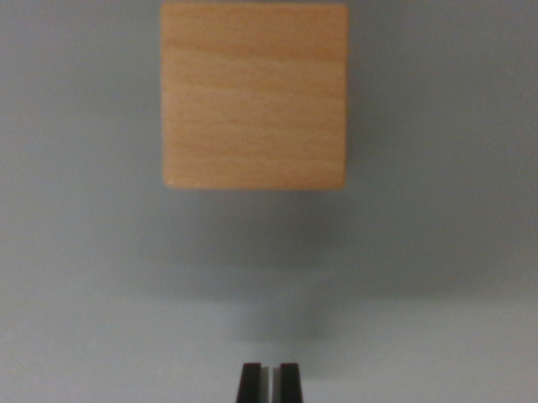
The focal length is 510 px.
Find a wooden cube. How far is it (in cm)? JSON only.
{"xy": [255, 94], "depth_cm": 12.2}
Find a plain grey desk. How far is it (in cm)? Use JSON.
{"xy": [437, 276], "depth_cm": 16.6}
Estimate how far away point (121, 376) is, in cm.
16.6
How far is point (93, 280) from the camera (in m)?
0.164
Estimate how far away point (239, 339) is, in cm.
16.6
